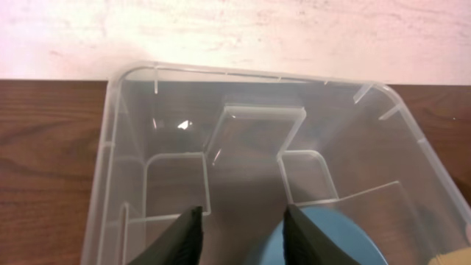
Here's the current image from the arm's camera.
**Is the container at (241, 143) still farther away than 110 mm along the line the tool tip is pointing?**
Yes.

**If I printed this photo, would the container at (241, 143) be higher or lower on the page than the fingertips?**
Higher.

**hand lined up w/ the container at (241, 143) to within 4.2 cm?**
No.

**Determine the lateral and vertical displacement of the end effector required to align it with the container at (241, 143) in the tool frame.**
Right by 5 mm / down by 69 mm.

